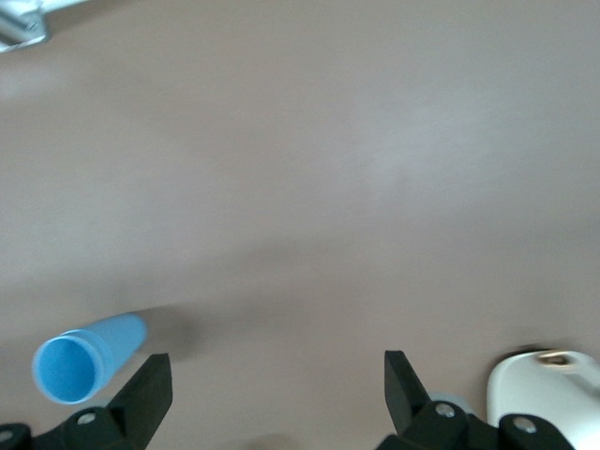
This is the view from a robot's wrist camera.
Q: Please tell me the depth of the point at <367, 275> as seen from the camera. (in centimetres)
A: Estimated at 50.4 centimetres.
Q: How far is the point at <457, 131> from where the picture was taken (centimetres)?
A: It's 47.5 centimetres away.
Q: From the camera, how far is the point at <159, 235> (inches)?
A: About 20.8 inches.
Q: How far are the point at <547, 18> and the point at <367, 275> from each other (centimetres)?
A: Close to 39.7 centimetres.
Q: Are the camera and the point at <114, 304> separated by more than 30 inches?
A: no
